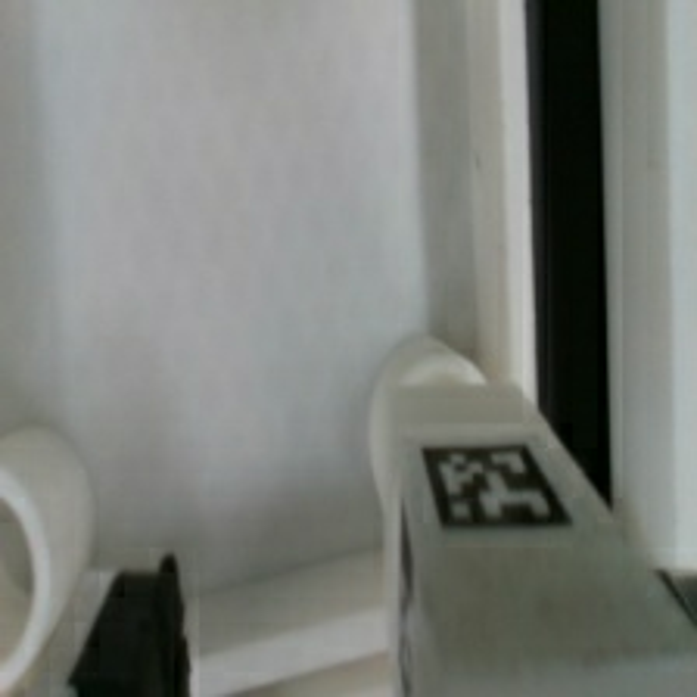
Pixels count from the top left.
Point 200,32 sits 14.3 cm from the camera.
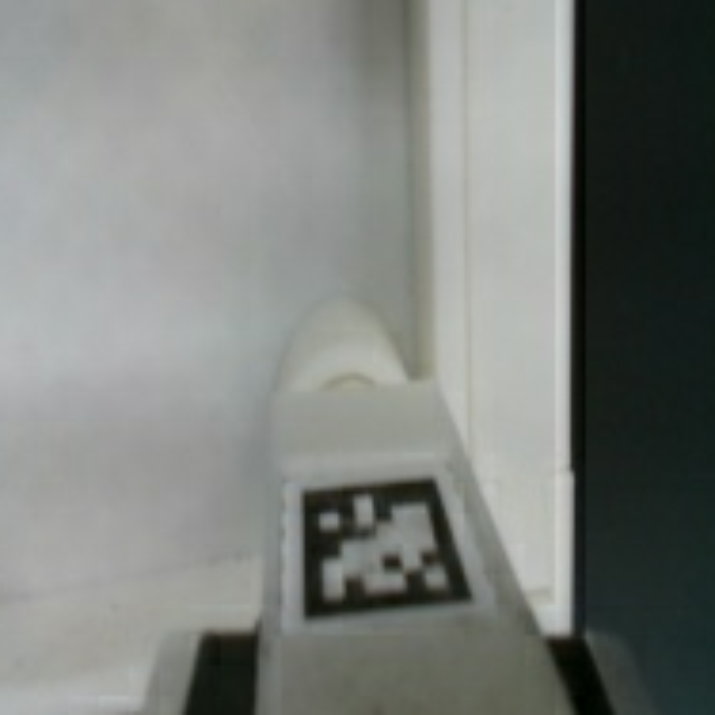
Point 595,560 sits 15.9 cm from the camera.
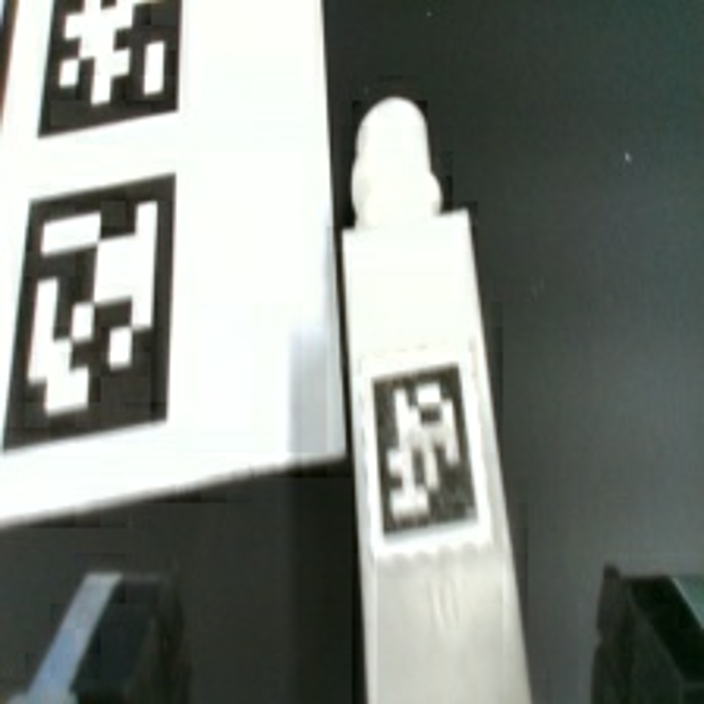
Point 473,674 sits 9.4 cm from the camera.
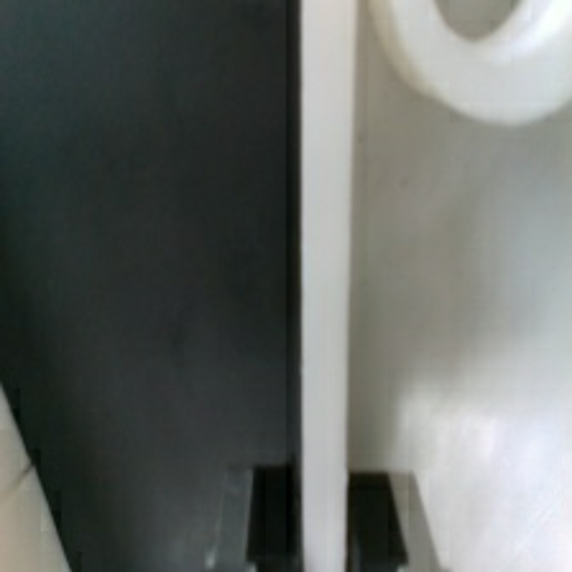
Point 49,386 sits 11.2 cm from the camera.
